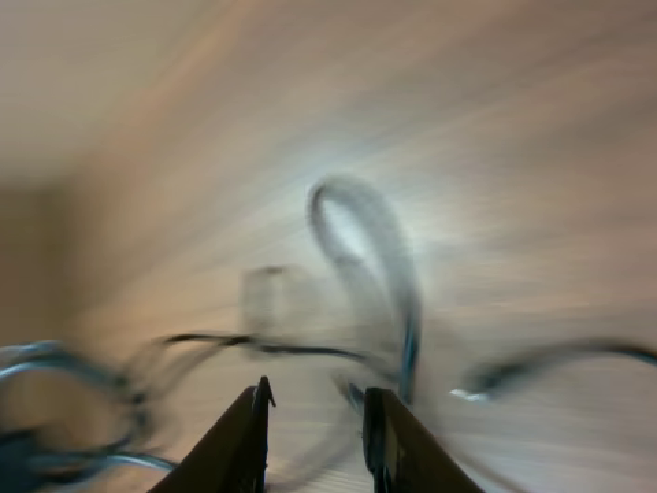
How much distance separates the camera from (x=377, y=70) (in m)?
0.366

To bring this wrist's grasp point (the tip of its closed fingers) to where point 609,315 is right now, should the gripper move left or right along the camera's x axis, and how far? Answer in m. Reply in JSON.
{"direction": "right", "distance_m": 0.170}

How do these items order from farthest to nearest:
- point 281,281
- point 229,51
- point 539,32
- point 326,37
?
point 229,51, point 281,281, point 326,37, point 539,32

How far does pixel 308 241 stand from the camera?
1.411ft

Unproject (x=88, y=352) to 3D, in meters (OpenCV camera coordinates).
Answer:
(-0.462, 0.204, 0.841)

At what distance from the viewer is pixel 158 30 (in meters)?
0.518

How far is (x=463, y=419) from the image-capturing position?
33.4cm

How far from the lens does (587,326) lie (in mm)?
275

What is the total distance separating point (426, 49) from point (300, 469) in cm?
41.2

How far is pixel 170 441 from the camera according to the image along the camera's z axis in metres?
0.642

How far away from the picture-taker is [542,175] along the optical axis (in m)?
0.287

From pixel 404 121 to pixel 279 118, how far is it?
0.488 ft

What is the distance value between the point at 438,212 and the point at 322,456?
0.877 feet

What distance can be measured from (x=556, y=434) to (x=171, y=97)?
0.563 m

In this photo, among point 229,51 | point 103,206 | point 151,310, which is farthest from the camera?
point 103,206

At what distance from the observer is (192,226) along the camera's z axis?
56.9 cm

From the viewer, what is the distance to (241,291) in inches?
19.97

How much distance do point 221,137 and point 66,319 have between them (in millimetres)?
647

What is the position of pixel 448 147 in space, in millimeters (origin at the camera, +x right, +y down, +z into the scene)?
(88, -73, 329)

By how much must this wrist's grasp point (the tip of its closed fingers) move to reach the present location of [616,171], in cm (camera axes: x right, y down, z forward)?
(17.0, -7.8, 16.5)

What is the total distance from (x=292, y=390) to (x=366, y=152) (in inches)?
9.95

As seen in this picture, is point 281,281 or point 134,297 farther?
point 134,297

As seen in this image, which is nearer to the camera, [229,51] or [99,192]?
[229,51]

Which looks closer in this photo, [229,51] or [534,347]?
[534,347]

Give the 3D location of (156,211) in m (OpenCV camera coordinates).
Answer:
(-0.245, -0.050, 0.628)

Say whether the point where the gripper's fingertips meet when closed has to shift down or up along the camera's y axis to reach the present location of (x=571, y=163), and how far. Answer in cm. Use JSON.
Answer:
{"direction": "up", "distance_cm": 8.6}

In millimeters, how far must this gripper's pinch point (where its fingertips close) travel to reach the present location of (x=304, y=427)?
386
